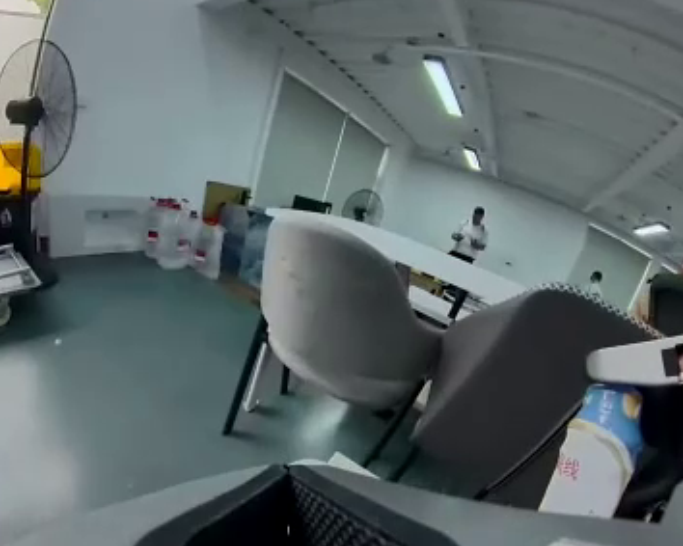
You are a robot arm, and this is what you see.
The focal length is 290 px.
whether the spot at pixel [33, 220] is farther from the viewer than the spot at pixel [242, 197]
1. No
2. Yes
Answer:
1.
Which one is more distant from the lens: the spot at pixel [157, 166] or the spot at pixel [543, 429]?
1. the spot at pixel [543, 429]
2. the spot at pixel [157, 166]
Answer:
2.
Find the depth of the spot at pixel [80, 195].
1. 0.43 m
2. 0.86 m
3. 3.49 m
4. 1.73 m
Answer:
4.
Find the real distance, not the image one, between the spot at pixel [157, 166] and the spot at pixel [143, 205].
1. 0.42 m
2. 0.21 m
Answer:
1.
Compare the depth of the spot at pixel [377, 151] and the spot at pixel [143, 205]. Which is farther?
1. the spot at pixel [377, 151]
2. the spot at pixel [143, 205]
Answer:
1.
